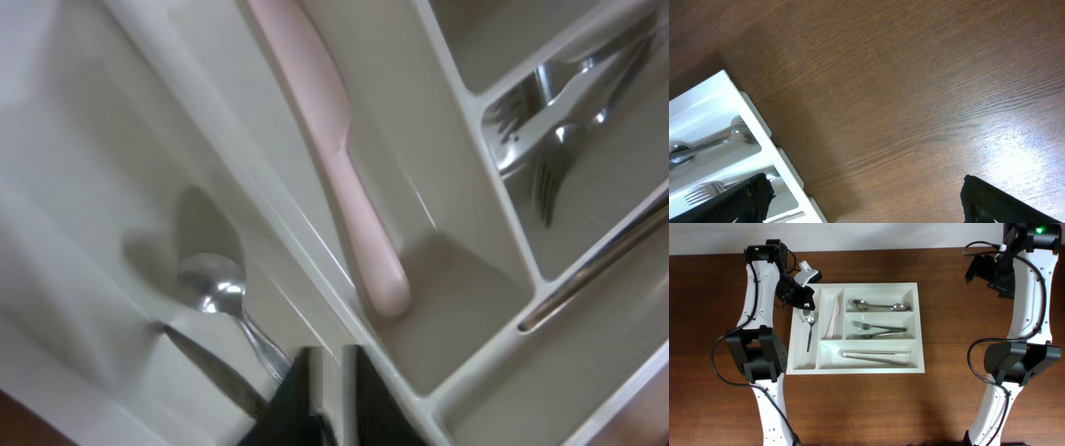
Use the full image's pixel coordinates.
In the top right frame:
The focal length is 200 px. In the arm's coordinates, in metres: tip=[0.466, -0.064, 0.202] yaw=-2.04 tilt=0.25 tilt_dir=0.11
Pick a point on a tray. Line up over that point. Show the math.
Tray: at (737, 98)
Where the gripper would land: (885, 103)
Error right in the picture: about -0.211 m
Error up in the picture: about 0.007 m
Picture right, in the arm's axes = (cos(yaw), sin(yaw)) = (cos(-2.04), sin(-2.04)) = (-0.452, -0.892)
Picture up, in the arm's axes = (-sin(yaw), cos(yaw)) = (0.892, -0.452)
Move = error right * picture right + error up * picture up = -0.211 * (-0.452, -0.892) + 0.007 * (0.892, -0.452) = (0.102, 0.185) m
Target = tip + move = (0.466, -0.064) + (0.102, 0.185) = (0.568, 0.121) m
Length of the move = sqrt(0.102^2 + 0.185^2) = 0.211 m
Lined up before moving (within 0.02 m)? 0.211 >= 0.02, so no
